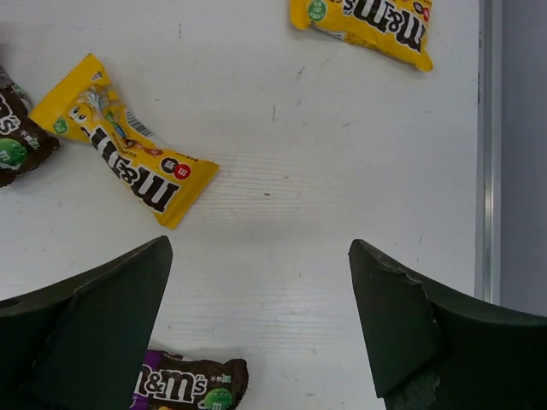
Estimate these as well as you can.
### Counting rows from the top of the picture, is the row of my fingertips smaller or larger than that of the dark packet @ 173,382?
smaller

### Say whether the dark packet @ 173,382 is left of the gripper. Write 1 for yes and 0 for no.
1

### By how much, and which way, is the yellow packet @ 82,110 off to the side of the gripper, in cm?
left by 12.8 centimetres

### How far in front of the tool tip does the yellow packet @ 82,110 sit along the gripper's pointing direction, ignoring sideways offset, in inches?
approximately 4.6 inches

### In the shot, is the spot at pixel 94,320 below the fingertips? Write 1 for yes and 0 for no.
1

